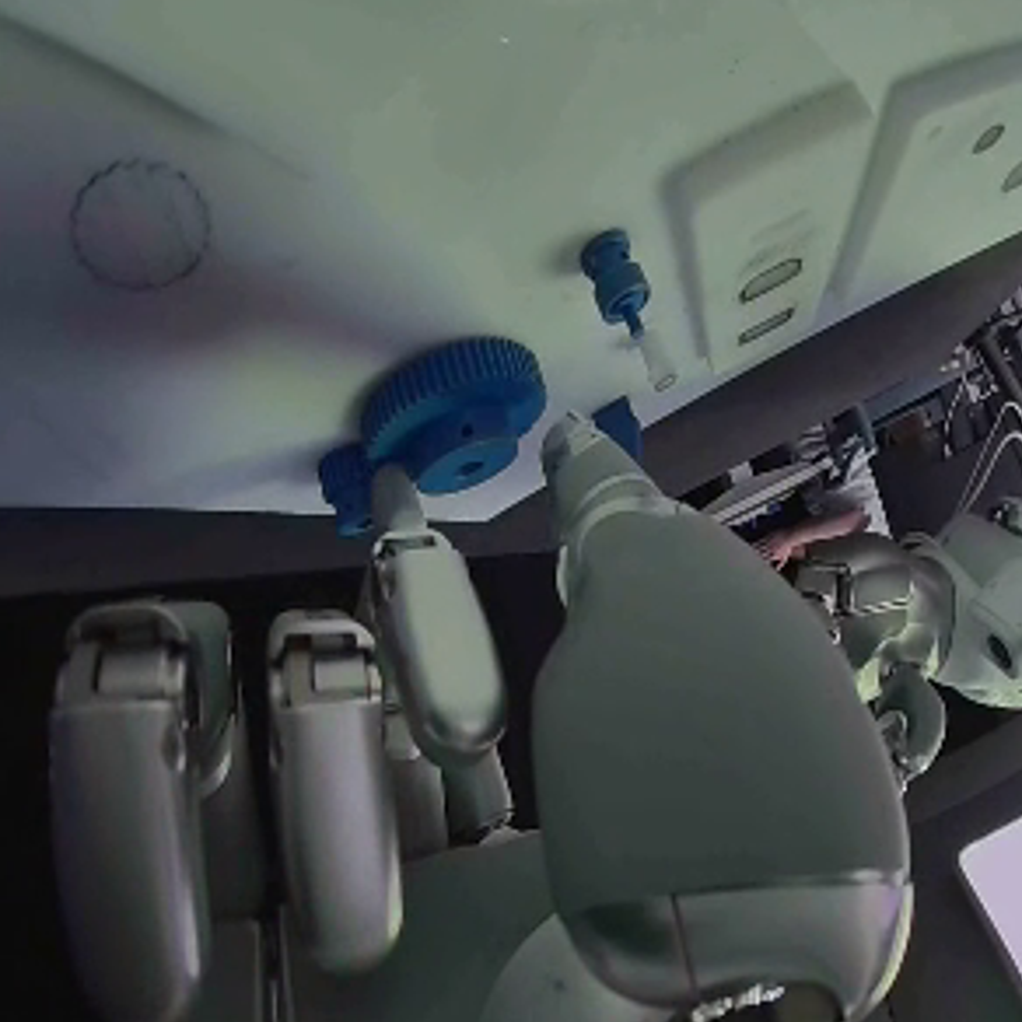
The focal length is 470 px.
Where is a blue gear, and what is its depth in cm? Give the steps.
Pixel: (435, 411)
Edges: (367, 460), (540, 374)
Span in the image = sqrt((540 - 367)^2 + (460 - 374)^2) = 193 px
True span ≈ 5.6 cm
Distance from the camera = focal length * true span / span in the image = 470 * 5.6 / 193 = 13.6 cm
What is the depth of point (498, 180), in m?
0.080
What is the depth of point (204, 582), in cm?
21.3
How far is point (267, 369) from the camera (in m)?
0.100
